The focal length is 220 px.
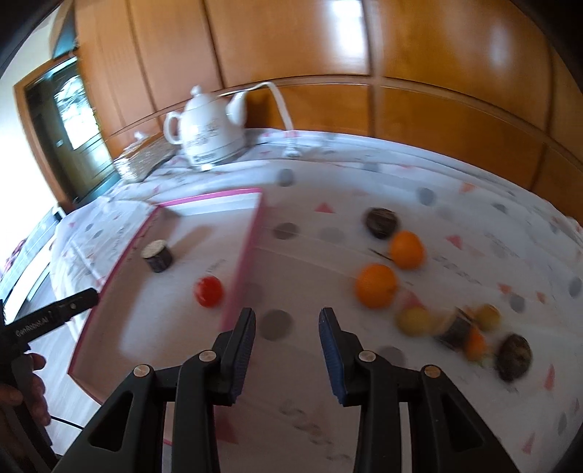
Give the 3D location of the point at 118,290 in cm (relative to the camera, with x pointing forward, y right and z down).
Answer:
(23.2, -21.9, 4.7)

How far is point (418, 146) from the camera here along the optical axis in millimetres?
345

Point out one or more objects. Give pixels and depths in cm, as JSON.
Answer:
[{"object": "pink-rimmed tray", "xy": [242, 251], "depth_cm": 20.9}, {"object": "tablecloth", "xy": [455, 189], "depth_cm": 25.2}]

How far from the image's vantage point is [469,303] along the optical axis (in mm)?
167

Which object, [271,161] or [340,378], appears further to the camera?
[271,161]

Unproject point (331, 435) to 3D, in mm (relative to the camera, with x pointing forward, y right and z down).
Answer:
(117, 32, 127)

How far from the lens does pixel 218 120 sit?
1.268 feet

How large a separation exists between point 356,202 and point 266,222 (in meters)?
0.125

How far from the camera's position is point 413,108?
0.298 metres

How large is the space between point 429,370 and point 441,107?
0.432 meters

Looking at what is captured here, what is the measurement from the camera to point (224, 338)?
8.7 cm

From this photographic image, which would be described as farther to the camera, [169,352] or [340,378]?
[169,352]

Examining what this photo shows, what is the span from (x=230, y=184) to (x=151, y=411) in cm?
35.5

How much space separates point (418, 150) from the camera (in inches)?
13.28

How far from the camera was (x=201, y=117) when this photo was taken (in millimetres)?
376

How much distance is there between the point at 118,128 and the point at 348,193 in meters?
1.229

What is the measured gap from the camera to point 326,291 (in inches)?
8.02
